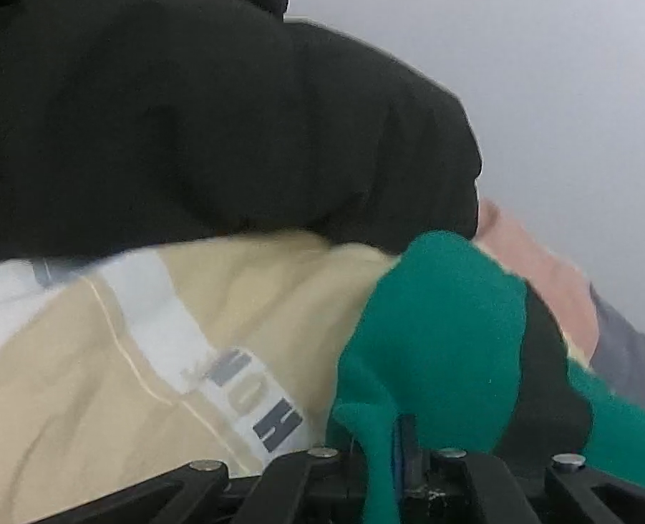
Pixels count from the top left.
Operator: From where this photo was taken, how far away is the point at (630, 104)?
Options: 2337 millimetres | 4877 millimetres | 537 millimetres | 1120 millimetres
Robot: 1120 millimetres
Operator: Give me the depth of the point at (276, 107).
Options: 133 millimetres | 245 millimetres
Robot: 245 millimetres
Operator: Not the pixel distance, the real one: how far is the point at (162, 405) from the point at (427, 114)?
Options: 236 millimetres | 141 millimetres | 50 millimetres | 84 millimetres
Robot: 236 millimetres
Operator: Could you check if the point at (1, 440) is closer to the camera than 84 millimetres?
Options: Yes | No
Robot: No
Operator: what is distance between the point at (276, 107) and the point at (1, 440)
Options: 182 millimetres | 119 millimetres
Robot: 182 millimetres
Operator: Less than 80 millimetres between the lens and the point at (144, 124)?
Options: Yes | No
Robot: No
